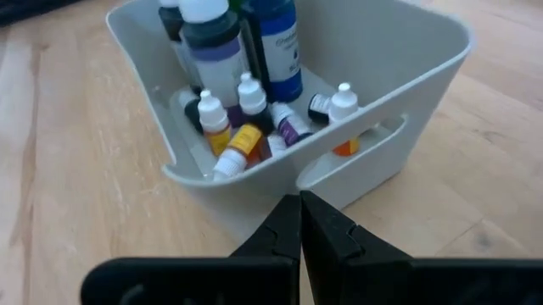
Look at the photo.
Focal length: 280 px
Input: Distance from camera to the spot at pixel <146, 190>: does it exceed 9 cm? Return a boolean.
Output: true
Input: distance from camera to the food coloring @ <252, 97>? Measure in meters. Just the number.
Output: 0.174
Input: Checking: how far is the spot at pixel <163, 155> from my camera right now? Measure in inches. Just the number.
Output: 8.2
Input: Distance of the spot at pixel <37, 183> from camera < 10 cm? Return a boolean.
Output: false
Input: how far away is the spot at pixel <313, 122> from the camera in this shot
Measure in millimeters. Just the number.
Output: 203
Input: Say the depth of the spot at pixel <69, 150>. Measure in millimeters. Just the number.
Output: 229
